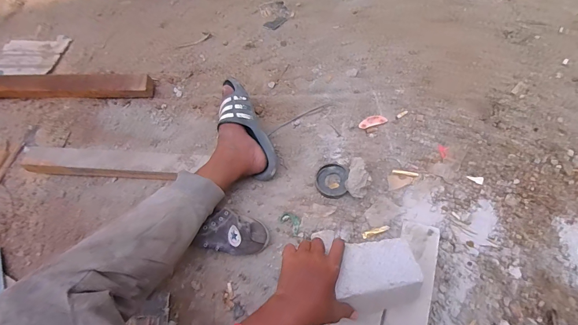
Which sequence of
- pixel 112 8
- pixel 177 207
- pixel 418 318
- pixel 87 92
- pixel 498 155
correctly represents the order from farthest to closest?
pixel 112 8 > pixel 87 92 > pixel 498 155 > pixel 177 207 > pixel 418 318

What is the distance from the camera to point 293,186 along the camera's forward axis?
0.781 meters

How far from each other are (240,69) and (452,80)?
0.599 metres

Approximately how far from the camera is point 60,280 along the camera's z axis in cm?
46.3

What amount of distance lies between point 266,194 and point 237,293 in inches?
8.88

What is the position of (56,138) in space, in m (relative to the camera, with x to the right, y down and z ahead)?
(-0.632, -0.065, 0.894)

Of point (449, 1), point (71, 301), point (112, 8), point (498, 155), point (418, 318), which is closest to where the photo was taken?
point (71, 301)

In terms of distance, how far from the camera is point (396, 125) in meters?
0.843

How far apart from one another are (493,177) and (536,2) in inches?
26.85

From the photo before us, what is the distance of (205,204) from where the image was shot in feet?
2.142

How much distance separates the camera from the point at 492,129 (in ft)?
2.633

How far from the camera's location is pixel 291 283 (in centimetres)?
44.9

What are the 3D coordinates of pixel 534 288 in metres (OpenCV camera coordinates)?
(0.477, 0.244, 0.636)

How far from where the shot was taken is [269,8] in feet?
3.609

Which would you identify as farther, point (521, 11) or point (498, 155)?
point (521, 11)

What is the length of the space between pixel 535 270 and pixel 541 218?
12.0 cm

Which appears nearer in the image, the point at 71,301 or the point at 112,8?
the point at 71,301

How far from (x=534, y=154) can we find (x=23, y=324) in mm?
1001

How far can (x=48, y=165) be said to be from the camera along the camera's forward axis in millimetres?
814

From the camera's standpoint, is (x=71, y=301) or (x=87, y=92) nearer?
(x=71, y=301)

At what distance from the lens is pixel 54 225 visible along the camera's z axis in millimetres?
784

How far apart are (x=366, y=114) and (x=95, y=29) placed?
95.5cm

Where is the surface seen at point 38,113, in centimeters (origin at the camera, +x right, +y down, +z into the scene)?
(-71.7, -14.0, 93.8)
